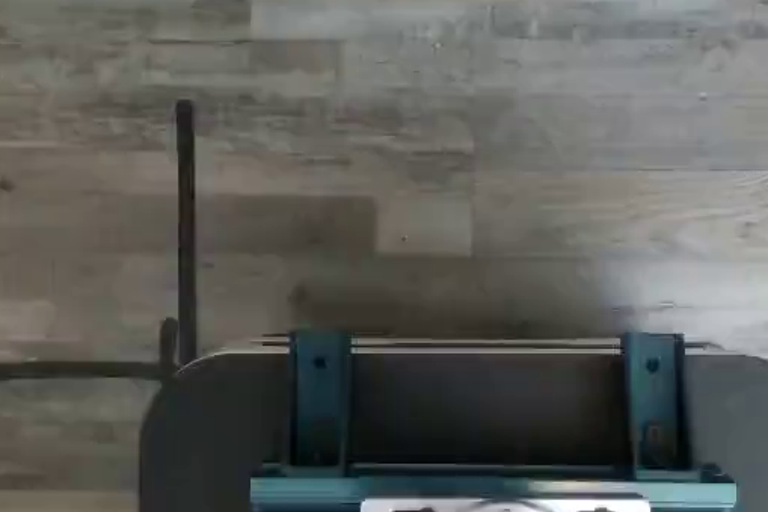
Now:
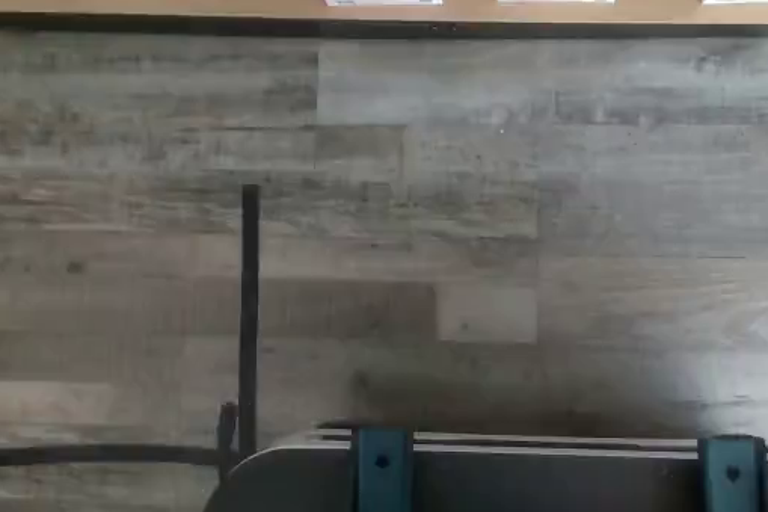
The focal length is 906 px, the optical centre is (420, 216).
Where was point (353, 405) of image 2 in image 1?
[296, 318]
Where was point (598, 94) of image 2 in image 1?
[533, 8]
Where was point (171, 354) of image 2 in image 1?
[108, 271]
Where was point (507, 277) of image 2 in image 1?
[444, 191]
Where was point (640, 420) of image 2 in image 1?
[571, 326]
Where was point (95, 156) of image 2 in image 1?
[22, 71]
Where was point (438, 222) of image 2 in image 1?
[375, 137]
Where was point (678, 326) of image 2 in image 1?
[608, 236]
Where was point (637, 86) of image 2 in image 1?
[572, 0]
